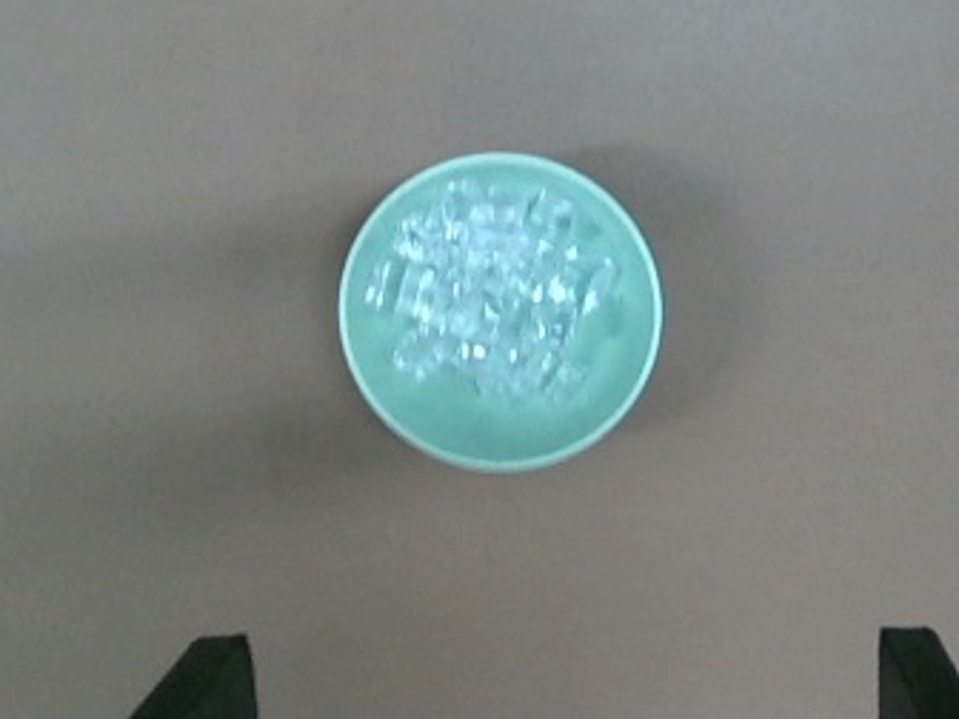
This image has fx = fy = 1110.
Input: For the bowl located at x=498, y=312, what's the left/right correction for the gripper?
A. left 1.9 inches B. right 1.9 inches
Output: A. left 1.9 inches
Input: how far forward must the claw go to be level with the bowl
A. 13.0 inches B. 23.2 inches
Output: A. 13.0 inches
